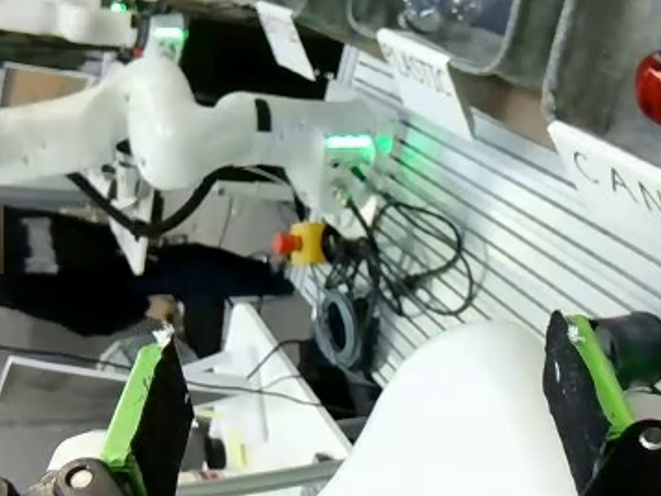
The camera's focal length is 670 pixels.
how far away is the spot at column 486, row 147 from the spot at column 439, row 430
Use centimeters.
60.4 centimeters
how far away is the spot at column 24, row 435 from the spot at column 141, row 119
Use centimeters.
289.5 centimeters
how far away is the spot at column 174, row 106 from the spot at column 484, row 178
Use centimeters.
44.8 centimeters
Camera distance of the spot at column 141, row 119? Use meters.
0.934 meters
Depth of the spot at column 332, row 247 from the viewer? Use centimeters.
119.2 centimeters
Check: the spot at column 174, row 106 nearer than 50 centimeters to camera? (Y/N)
N
